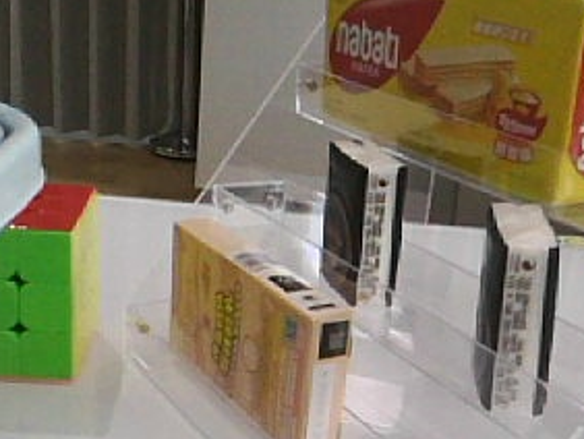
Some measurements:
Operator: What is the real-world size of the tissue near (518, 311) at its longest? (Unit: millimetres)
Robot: 83 mm
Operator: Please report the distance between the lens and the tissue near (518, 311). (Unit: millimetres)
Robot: 401 mm
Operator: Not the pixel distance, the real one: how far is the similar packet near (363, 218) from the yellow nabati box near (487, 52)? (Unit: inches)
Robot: 3.8 in
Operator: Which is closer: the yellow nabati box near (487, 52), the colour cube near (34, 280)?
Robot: the yellow nabati box
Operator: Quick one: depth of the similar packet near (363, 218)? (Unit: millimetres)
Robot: 496 mm
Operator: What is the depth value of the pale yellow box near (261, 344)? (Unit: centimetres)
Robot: 51.3 cm
